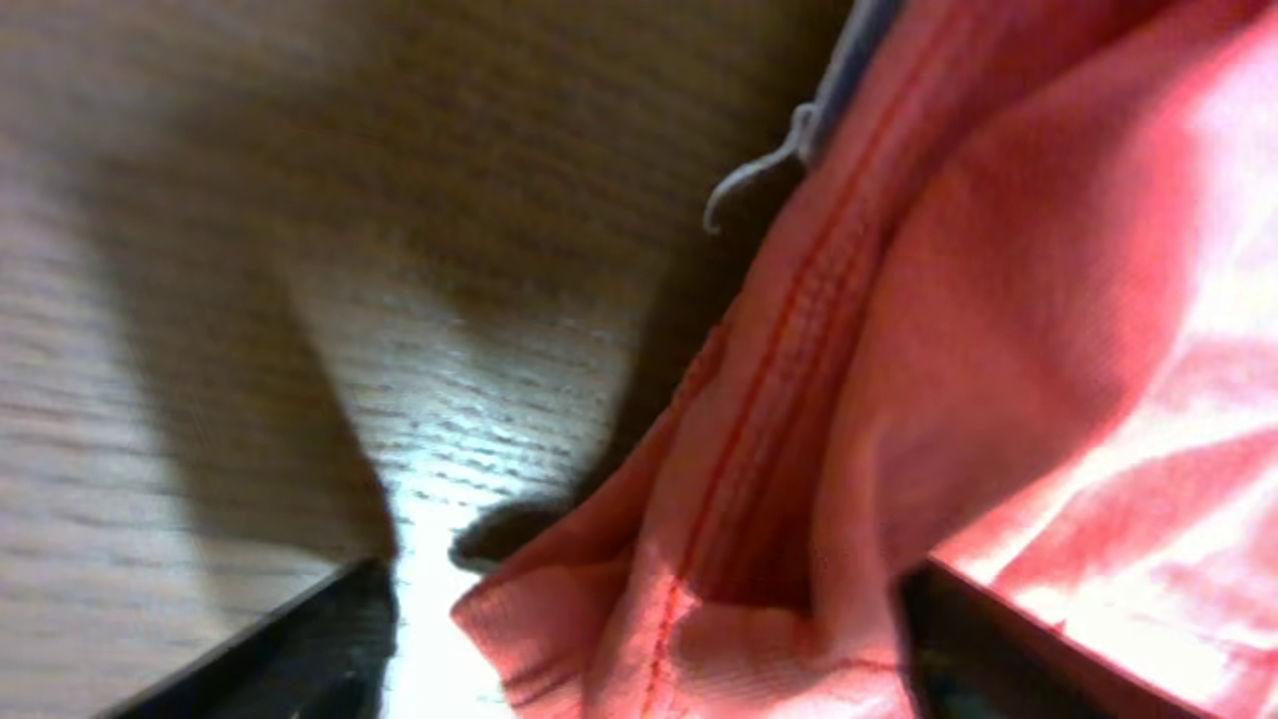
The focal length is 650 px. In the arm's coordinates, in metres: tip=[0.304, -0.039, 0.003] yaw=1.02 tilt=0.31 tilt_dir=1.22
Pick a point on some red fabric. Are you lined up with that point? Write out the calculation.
Red fabric: at (995, 332)
Spot straight below the gripper: (637, 590)
Gap right in the picture ≈ 0.047 m
Gap up in the picture ≈ 0.038 m
Picture right, in the arm's axes = (cos(yaw), sin(yaw)) = (cos(1.02), sin(1.02)) = (0.523, 0.852)
Picture up, in the arm's axes = (-sin(yaw), cos(yaw)) = (-0.852, 0.523)
Move = gap right * picture right + gap up * picture up = 0.047 * (0.523, 0.852) + 0.038 * (-0.852, 0.523) = (-0.008, 0.060) m
Target = tip + move = (0.304, -0.039) + (-0.008, 0.060) = (0.296, 0.021) m
Distance to move = sqrt((-0.008)^2 + 0.060^2) = 0.061 m
Lined up (within 0.02 m)? 0.061 >= 0.02, so no
